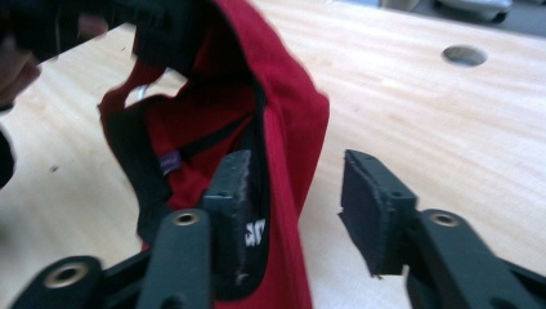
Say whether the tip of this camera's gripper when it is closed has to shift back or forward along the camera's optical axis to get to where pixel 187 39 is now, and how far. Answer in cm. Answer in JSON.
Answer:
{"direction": "forward", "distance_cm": 3.6}

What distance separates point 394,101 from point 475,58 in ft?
0.453

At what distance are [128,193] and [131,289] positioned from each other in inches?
9.18

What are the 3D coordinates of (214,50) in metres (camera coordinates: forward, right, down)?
(0.168, -0.035, -0.062)

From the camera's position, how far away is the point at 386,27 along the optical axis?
42.3 cm

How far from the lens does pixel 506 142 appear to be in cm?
26.1

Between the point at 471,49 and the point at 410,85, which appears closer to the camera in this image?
the point at 410,85

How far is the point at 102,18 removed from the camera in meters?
0.132

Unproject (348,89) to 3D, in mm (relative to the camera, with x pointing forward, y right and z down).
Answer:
(337, 91, -78)

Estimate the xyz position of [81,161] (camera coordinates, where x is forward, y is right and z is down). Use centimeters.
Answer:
(30.3, -20.8, 0.8)

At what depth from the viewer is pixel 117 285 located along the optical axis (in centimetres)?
6.1

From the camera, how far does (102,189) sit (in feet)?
0.901

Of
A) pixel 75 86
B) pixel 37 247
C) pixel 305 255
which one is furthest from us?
pixel 75 86

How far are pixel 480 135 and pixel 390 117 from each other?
3.30 inches

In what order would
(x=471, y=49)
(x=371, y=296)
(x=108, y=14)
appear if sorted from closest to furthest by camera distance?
(x=108, y=14), (x=371, y=296), (x=471, y=49)

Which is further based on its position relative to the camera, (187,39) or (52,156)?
(52,156)

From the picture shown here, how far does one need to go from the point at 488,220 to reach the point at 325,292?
140 millimetres

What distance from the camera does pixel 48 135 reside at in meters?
0.338

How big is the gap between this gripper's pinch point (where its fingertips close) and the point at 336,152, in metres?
0.171

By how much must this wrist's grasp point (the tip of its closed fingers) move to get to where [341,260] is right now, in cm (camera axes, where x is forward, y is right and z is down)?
(9.5, 4.3, 7.2)

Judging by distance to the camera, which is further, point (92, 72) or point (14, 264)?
point (92, 72)

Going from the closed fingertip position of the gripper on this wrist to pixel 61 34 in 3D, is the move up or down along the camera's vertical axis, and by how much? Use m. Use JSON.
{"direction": "up", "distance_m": 0.063}

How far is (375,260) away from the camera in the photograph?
7.6 centimetres

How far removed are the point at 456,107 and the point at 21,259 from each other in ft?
1.431

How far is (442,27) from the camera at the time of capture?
0.407 meters

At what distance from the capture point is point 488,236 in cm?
20.7

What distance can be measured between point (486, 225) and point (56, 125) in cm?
46.7
